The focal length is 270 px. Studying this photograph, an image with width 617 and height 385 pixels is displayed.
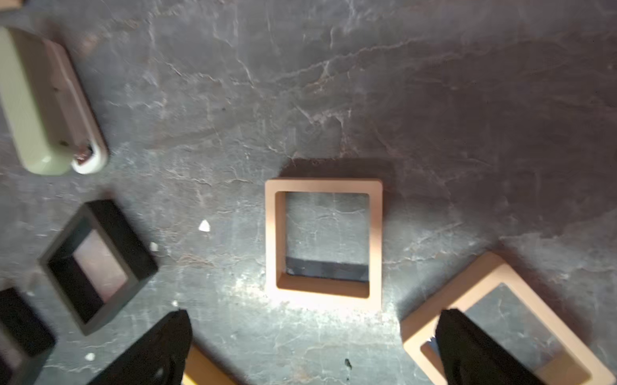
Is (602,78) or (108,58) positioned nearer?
(602,78)

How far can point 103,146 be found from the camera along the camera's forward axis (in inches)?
8.39

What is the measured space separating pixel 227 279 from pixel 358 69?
164mm

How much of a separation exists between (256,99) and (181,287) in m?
0.145

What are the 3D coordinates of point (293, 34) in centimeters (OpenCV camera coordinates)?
(-1.0, -9.8, 17.1)

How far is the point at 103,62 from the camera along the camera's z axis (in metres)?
0.210

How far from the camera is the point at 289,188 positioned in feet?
0.542

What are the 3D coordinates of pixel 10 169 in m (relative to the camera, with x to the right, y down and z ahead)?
(-0.277, -0.020, 0.246)

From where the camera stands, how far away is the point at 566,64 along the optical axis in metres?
0.138

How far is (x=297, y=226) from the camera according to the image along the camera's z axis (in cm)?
18.2

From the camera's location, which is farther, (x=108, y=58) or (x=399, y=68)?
(x=108, y=58)

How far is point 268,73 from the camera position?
0.583 feet

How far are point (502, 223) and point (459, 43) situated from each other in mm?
99

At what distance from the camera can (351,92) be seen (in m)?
0.166

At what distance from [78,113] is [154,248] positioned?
0.115 metres

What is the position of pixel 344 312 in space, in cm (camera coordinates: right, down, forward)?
(2.4, 7.3, 18.0)

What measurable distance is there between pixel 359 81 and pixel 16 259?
1.120 feet

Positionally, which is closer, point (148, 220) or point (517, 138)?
point (517, 138)

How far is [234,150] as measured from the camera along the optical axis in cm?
18.9

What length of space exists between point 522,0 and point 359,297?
0.586ft

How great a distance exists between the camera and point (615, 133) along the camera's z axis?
13.6 cm
